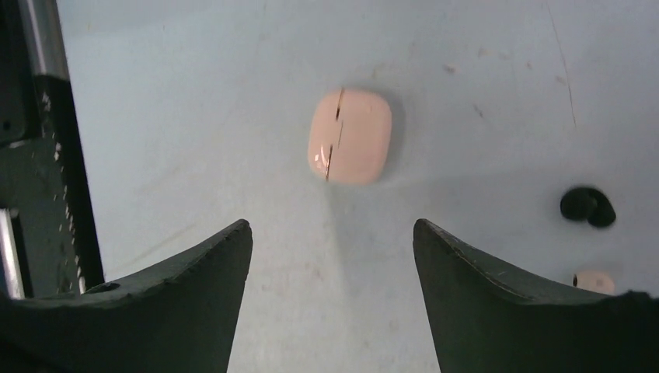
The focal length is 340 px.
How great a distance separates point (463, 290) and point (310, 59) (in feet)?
0.539

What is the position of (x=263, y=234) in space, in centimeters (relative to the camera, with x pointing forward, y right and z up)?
(21.2, -4.4, -3.0)

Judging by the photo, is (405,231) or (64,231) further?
(64,231)

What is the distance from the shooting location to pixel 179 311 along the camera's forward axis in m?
0.082

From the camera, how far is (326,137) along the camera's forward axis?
0.181 m

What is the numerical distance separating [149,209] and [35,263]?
0.096m

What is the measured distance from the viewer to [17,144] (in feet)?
0.763

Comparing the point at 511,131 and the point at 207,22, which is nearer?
the point at 511,131

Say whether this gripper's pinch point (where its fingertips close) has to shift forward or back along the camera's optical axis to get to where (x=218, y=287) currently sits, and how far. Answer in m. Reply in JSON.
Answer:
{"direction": "back", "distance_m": 0.041}

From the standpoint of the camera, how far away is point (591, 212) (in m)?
0.181

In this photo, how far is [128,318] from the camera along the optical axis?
0.063 meters

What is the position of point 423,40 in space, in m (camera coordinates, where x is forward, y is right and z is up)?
(0.197, 0.054, 0.087)

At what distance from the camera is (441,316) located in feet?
0.364

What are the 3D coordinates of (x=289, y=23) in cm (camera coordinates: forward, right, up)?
(20.7, -2.7, 10.2)

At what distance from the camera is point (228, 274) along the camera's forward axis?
4.68 inches

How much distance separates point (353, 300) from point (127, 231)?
0.158 meters

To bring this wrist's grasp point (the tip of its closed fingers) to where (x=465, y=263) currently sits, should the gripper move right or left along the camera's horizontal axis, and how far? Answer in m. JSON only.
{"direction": "right", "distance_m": 0.038}

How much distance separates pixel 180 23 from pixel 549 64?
22.7cm

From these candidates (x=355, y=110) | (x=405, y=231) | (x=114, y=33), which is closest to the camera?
(x=355, y=110)

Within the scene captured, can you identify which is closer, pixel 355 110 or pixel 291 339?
pixel 355 110

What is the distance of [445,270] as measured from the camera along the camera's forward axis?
0.106 meters

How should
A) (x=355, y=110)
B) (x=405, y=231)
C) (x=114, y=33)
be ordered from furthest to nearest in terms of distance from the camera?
(x=114, y=33), (x=405, y=231), (x=355, y=110)

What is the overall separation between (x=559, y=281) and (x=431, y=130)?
0.113 metres

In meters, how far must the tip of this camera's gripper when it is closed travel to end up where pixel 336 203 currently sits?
0.057

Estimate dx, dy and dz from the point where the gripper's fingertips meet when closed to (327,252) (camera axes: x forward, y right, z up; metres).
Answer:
(0.058, -0.002, -0.023)

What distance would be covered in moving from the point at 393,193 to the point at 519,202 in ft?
0.237

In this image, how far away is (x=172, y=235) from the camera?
0.220 metres
